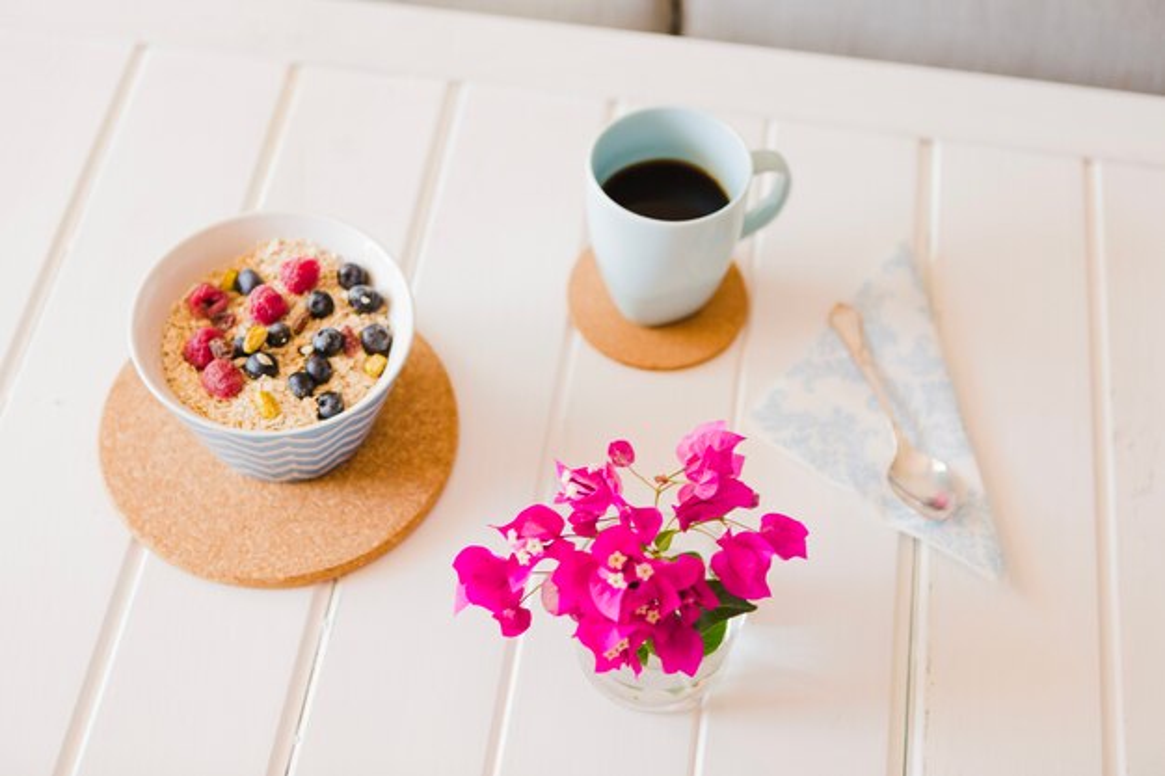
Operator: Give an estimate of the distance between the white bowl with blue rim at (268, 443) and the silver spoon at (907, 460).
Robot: 32.9 cm
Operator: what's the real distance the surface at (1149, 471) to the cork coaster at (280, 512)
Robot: 45.3 cm
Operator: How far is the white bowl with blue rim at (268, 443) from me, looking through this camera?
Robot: 97.2 cm
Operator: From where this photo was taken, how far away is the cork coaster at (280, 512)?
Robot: 102.1 cm
